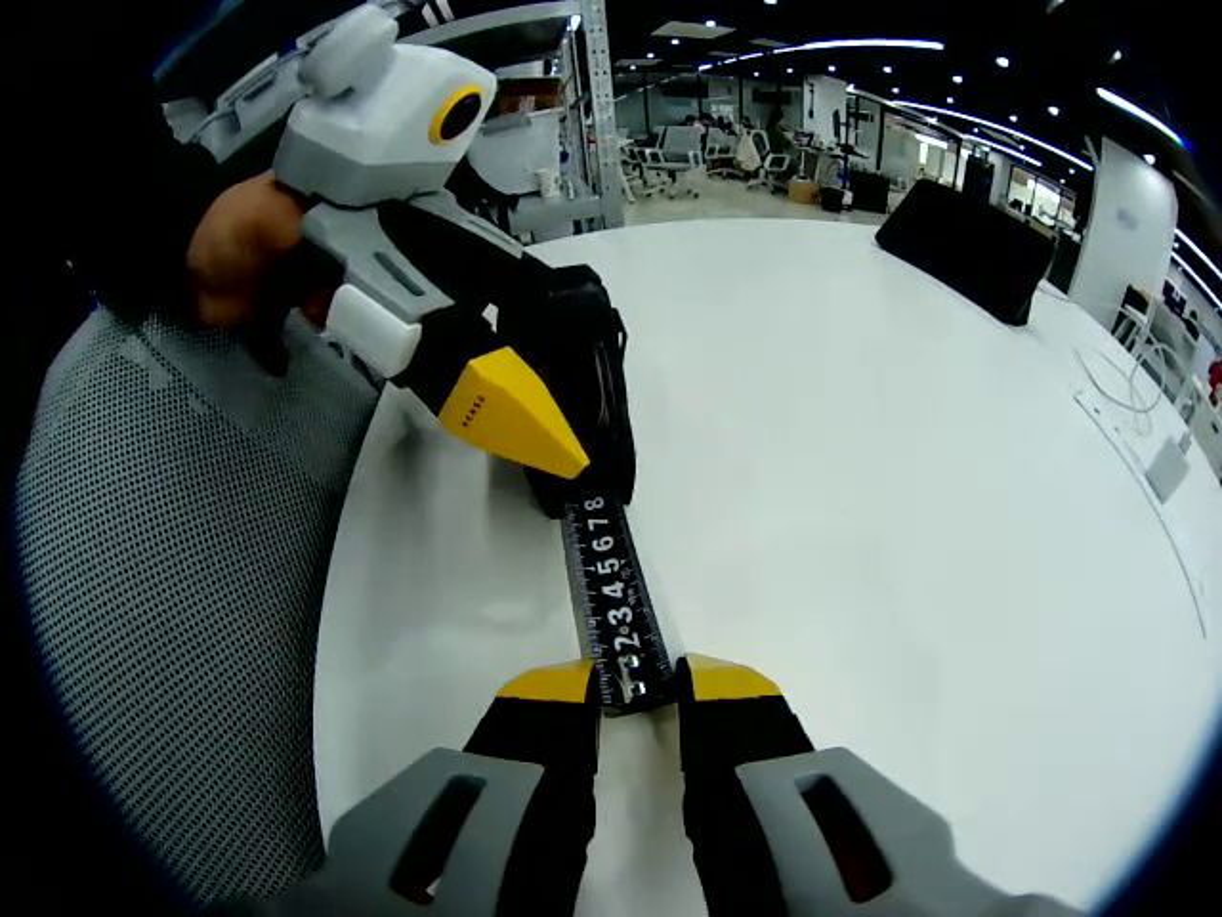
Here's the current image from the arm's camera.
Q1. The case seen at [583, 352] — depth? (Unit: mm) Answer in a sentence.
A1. The case seen at [583, 352] is at a depth of 135 mm.

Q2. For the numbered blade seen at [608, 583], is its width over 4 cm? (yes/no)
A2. no

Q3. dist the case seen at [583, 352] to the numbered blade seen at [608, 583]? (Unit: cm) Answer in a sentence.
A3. The straight-line distance between the case seen at [583, 352] and the numbered blade seen at [608, 583] is 8.0 cm.

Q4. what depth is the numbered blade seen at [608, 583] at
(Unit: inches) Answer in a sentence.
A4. The distance from the camera to the numbered blade seen at [608, 583] is 5.3 in.

